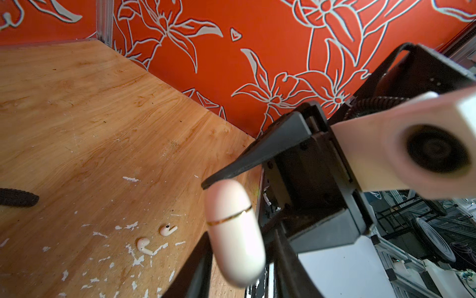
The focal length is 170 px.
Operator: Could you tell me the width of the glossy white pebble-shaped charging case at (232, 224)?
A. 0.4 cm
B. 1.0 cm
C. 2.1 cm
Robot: C.
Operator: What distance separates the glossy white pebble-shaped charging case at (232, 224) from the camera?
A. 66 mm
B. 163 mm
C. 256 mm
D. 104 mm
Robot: A.
